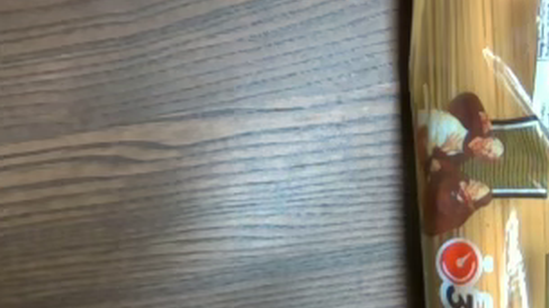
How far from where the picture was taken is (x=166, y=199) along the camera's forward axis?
0.26 metres

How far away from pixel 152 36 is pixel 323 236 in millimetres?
120

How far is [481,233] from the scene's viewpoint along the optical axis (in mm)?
233

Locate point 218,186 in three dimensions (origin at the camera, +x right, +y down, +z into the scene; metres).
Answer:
(-0.026, 0.015, 0.267)

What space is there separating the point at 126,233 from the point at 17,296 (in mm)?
57

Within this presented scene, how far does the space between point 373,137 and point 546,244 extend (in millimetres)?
88

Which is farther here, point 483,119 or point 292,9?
point 292,9

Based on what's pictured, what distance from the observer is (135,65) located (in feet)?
0.88

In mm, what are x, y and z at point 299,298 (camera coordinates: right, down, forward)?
(11, 67, 267)

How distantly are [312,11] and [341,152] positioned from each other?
66 mm

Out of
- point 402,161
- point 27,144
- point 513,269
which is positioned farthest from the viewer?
point 402,161

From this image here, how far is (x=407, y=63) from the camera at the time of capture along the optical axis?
0.28m

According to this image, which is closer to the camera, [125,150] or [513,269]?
[513,269]

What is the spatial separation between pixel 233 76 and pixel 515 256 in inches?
5.57

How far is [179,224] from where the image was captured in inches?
10.37

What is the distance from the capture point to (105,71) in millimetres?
265

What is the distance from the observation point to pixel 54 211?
25.7cm

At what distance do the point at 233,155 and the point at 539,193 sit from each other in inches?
5.00

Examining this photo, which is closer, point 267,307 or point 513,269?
point 513,269

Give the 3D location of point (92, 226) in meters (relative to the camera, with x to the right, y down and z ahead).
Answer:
(-0.083, 0.033, 0.258)

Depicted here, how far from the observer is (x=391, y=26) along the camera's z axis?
0.28 metres

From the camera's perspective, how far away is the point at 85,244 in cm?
25.7

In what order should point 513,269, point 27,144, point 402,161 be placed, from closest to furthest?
point 513,269
point 27,144
point 402,161
